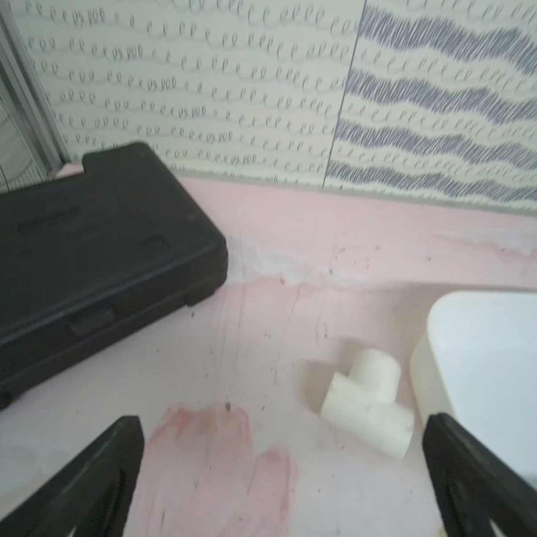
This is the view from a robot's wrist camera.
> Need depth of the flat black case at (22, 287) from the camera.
22.4 centimetres.
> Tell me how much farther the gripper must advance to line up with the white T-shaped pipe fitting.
8.8 centimetres.
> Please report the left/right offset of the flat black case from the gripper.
19.6 centimetres left.
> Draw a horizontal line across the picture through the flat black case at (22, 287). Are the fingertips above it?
No.
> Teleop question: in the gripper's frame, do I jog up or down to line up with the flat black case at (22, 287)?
Down.
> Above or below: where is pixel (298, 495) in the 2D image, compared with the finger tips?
Below.
